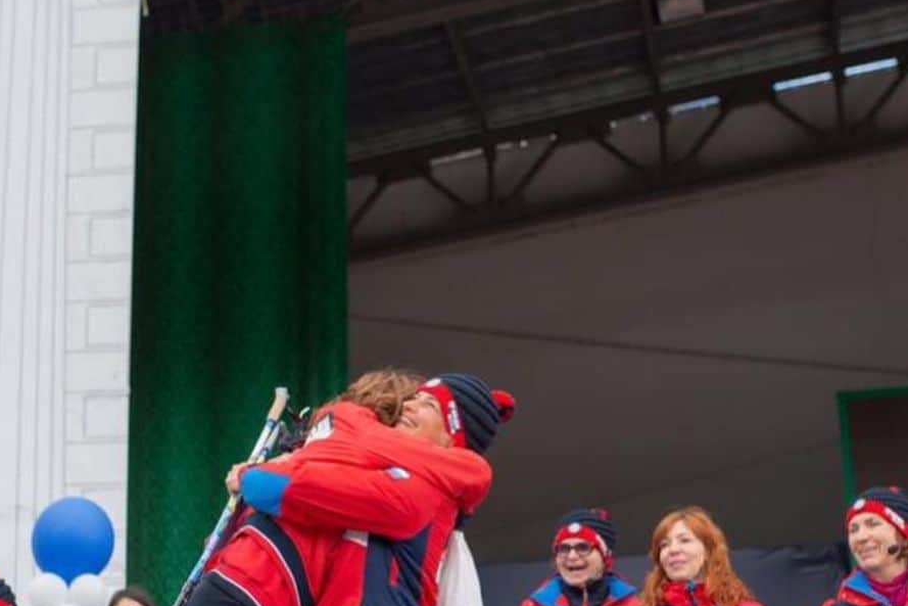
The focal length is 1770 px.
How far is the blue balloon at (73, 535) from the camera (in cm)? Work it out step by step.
Edges: (68, 496), (68, 585)
Actual size: about 27.6 cm
Apparent size = 585 - 496 = 89 px
Distance = focal length * actual size / apparent size = 1770 * 27.6 / 89 = 548.9 cm
